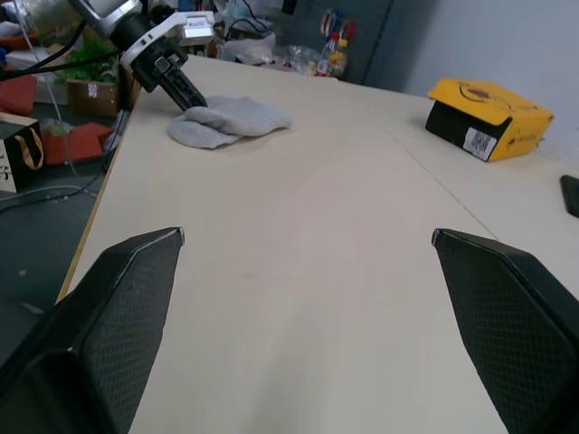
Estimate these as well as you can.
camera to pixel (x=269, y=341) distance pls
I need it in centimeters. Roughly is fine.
21 cm from the camera.

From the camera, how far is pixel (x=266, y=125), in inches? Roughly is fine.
That's 18 in.

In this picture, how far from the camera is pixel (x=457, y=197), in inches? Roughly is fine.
Somewhere near 17 in.

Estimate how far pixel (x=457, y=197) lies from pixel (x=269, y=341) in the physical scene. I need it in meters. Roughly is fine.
0.32 m or so.

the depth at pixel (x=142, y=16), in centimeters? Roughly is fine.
Looks like 40 cm.

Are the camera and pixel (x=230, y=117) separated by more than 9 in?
Yes

